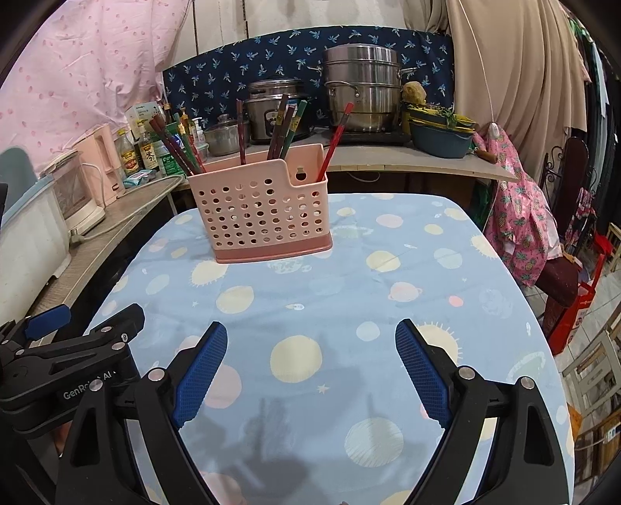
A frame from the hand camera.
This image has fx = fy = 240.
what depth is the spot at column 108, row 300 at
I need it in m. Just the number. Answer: 0.308
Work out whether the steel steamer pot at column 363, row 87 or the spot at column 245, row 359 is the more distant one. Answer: steel steamer pot at column 363, row 87
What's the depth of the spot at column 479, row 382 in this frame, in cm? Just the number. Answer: 6.2
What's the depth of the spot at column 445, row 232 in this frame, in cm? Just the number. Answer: 36.8
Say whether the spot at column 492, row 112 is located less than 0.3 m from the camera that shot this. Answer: no
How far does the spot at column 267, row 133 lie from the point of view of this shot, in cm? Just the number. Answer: 79.6
